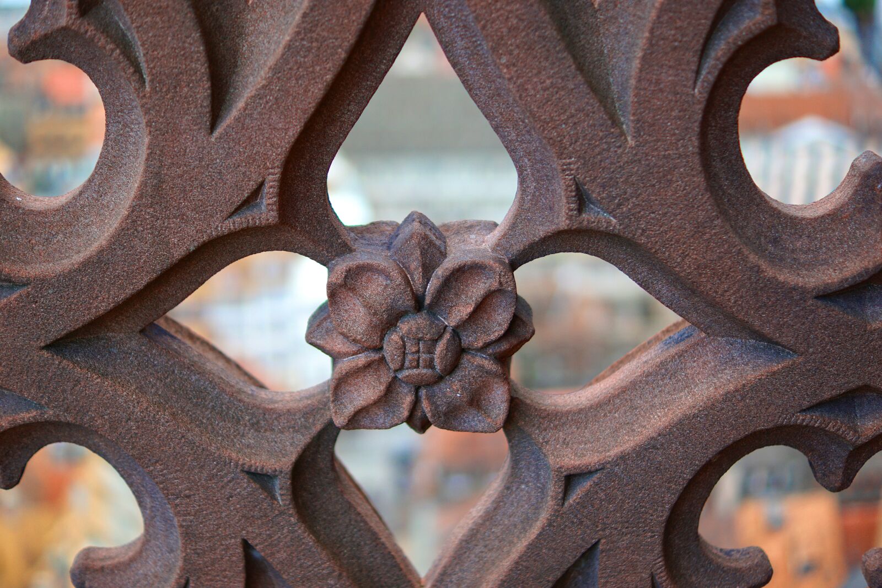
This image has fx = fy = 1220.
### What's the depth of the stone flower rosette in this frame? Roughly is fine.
74 cm

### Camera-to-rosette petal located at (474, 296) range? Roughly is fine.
74 cm

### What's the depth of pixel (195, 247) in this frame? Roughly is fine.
74 cm

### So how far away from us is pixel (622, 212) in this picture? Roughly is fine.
73 cm

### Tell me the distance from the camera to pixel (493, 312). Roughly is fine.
75 cm

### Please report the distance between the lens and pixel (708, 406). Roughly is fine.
78 cm

